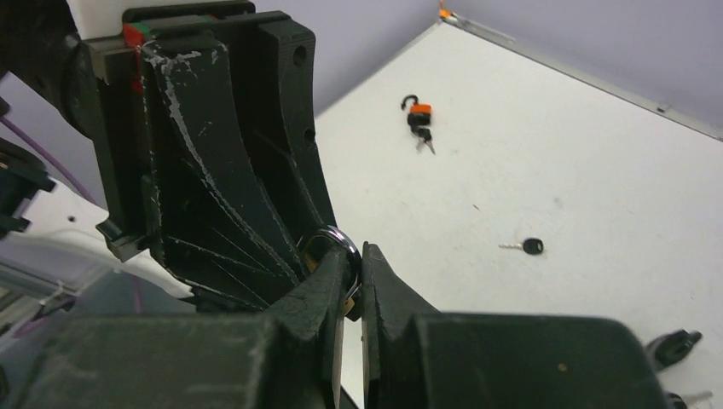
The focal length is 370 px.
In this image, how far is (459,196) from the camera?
2.084 ft

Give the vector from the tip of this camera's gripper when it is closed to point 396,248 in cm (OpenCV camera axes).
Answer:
(6.4, 5.4, 46.0)

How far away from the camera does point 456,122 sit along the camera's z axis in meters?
0.722

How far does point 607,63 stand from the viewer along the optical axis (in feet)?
2.271

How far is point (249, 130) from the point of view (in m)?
0.139

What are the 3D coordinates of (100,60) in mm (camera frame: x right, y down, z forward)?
(-67, -37, 95)

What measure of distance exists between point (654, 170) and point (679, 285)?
194 millimetres

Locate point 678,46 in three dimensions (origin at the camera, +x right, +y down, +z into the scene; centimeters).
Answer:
(51.3, -25.3, 58.8)

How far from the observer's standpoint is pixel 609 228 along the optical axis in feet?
1.827

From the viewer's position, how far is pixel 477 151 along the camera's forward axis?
0.678 meters

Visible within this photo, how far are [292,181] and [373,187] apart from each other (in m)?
0.542

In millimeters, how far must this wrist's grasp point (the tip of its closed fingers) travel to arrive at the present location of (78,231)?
379

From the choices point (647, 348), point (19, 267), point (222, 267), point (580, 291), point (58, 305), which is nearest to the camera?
point (222, 267)

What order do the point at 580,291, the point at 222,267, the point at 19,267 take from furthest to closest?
1. the point at 19,267
2. the point at 580,291
3. the point at 222,267

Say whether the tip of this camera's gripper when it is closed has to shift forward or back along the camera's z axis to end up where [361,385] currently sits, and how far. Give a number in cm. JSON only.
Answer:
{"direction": "forward", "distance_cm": 36.2}

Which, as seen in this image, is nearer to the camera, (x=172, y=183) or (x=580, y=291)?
(x=172, y=183)

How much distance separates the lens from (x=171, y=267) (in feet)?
0.487

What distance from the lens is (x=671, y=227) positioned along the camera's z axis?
53.9 cm

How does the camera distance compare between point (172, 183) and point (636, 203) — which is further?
point (636, 203)

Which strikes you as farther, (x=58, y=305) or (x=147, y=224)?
(x=58, y=305)

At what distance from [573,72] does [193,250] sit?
2.686 ft

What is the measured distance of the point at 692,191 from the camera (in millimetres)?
561

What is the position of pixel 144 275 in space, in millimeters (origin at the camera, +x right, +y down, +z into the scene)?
(-265, 89, 456)

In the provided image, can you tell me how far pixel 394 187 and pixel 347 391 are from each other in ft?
1.121

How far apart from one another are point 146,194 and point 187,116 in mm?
45

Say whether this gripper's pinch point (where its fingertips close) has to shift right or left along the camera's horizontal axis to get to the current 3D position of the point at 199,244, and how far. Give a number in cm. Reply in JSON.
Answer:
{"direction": "left", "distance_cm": 5.9}
